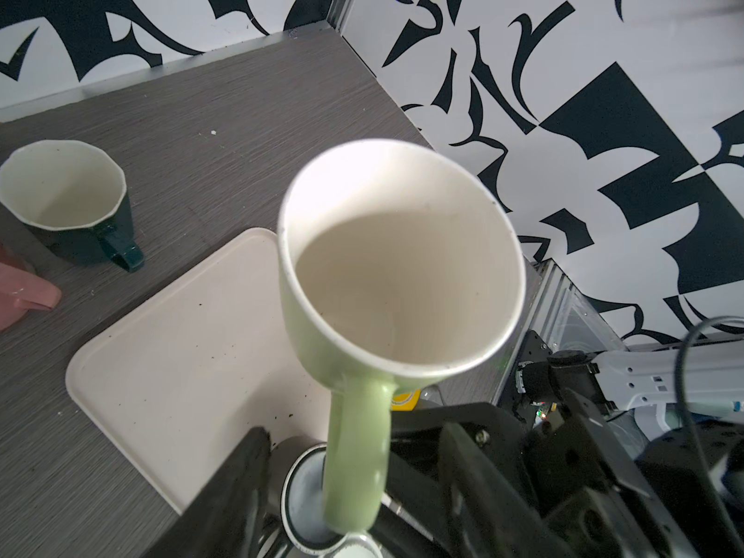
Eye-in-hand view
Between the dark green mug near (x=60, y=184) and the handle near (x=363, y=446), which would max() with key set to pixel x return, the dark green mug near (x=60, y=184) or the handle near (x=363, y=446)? The handle
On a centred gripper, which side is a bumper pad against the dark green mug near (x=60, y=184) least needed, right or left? Right
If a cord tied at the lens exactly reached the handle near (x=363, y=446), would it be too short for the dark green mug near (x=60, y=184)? Yes
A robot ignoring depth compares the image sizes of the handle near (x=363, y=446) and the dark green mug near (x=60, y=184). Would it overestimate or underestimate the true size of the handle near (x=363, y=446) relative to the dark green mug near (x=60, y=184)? Overestimate
